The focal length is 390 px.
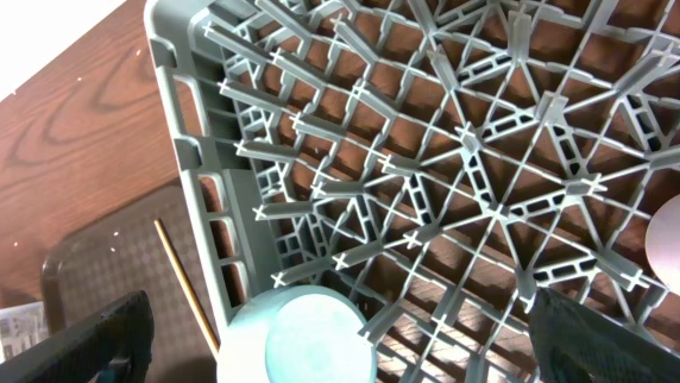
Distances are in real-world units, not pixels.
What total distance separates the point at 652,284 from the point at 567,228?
0.200 feet

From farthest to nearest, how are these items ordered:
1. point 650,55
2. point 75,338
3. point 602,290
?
point 602,290
point 650,55
point 75,338

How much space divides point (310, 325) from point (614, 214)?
0.748 feet

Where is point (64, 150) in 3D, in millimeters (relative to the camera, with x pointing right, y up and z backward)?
(-373, 56, -521)

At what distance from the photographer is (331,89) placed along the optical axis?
1.180 feet

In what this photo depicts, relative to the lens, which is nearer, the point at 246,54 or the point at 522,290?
the point at 522,290

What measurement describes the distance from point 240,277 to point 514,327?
0.719ft

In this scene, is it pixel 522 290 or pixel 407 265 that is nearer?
pixel 522 290

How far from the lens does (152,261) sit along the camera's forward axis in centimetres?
44.9

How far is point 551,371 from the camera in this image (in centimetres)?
8.2

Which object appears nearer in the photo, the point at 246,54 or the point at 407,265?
the point at 407,265

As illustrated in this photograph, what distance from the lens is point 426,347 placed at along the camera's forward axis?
1.075 ft

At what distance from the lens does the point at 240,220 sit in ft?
1.125

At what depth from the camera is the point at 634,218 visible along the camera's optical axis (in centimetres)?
26.2

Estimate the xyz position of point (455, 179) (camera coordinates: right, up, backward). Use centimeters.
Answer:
(9.1, 1.0, -30.2)

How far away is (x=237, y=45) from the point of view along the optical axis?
0.342 m

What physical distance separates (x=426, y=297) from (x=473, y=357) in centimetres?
5.7

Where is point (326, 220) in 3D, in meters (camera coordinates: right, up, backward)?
(-0.012, -0.026, -0.348)

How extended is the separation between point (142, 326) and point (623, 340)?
0.311 ft

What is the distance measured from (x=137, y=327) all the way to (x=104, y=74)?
0.514 metres

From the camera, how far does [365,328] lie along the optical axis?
264mm

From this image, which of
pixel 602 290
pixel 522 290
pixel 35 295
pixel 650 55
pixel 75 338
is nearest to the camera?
pixel 75 338

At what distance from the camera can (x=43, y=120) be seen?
21.20 inches
